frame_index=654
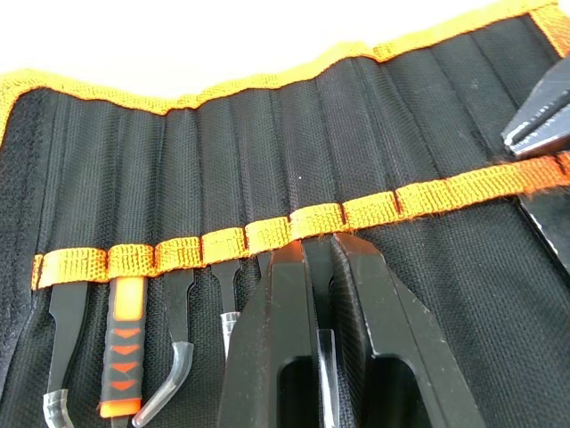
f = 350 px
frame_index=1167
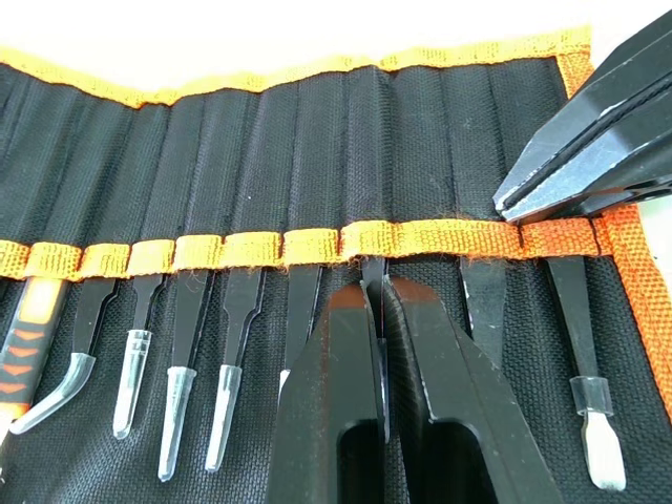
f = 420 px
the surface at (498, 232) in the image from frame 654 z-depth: 98 millimetres.
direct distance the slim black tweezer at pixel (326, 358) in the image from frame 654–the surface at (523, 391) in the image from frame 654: 46 millimetres.
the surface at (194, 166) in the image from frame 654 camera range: 125 millimetres.
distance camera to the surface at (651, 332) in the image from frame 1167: 93 millimetres.
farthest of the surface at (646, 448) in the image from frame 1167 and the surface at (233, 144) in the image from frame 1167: The surface at (233, 144) in the image from frame 1167.
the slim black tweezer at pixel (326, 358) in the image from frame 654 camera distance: 81 millimetres.
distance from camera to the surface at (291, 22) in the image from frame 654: 150 millimetres.
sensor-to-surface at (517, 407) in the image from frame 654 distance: 78 millimetres.
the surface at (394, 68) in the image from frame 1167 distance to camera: 140 millimetres.
